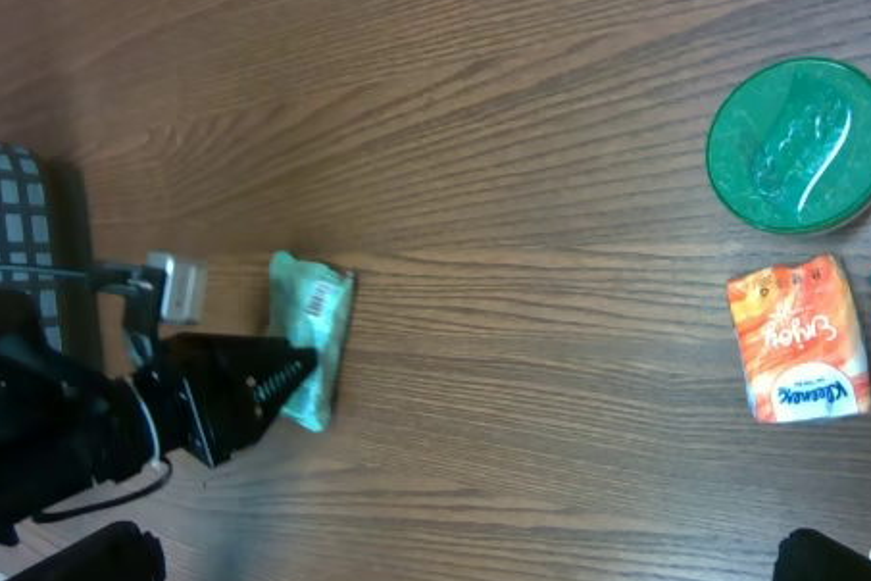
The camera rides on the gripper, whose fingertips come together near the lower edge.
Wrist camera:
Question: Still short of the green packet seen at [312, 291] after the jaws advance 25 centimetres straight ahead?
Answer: yes

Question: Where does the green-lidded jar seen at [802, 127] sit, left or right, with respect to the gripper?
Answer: From what I can see, right.

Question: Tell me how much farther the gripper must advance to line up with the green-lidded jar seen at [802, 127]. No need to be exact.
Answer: Estimated 7 inches.

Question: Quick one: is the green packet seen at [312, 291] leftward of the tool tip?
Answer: yes

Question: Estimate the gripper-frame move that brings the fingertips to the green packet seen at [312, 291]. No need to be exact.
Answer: You'd move 5 inches left, 4 inches down and 14 inches forward.

